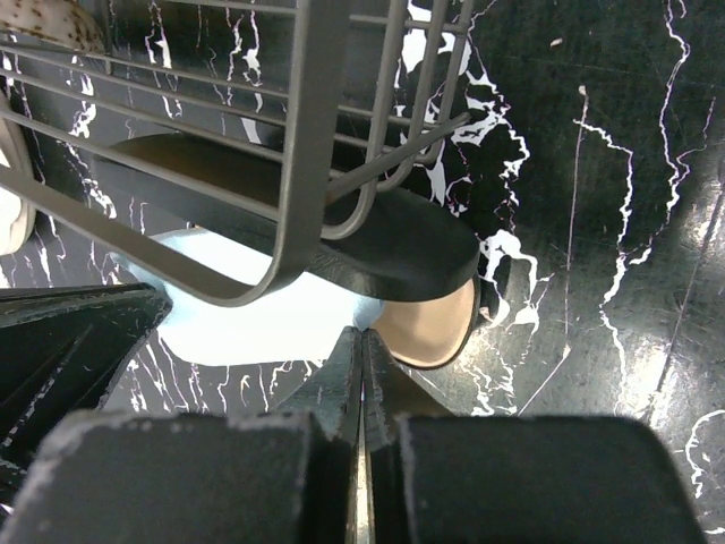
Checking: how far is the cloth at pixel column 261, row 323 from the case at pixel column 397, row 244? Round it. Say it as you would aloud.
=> Eight centimetres
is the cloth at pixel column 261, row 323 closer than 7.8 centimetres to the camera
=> No
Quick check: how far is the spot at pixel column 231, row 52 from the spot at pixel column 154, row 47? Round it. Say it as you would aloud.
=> Six centimetres
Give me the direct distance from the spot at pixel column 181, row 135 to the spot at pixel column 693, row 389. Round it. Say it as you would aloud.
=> Twenty-two centimetres
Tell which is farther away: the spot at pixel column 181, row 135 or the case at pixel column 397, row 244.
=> The spot at pixel column 181, row 135
